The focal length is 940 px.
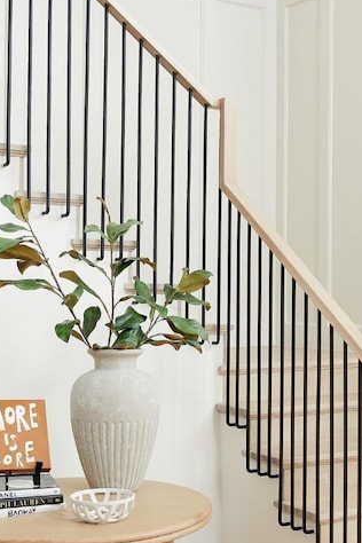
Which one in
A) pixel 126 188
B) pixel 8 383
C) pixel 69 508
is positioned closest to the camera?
pixel 69 508

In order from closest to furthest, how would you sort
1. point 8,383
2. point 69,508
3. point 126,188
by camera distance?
point 69,508 < point 8,383 < point 126,188

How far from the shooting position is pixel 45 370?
3.54 m

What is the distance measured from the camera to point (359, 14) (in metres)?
5.02

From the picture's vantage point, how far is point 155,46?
3.57 meters

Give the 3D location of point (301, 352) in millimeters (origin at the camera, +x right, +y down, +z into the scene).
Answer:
(651, 435, 5042)

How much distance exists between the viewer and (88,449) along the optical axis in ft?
9.05

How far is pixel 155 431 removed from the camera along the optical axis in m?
2.82

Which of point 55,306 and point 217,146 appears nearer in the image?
point 55,306

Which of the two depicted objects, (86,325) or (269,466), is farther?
(269,466)

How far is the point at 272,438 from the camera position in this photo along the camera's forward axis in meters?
3.78

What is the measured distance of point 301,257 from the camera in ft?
17.7

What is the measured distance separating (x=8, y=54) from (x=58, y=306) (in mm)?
920

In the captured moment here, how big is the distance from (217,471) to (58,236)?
1.20 m

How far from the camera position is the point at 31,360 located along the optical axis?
11.5 ft

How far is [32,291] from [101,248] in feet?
1.24

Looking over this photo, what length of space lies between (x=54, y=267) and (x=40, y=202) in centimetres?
24

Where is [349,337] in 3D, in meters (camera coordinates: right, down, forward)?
(0.56, 0.22, 3.11)

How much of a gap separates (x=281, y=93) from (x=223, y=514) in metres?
2.69

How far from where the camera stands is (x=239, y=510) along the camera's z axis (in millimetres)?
3804

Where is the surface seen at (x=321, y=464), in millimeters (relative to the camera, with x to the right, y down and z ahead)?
(559, 769, 3714)

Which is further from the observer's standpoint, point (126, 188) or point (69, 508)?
point (126, 188)

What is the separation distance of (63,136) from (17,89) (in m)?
0.30
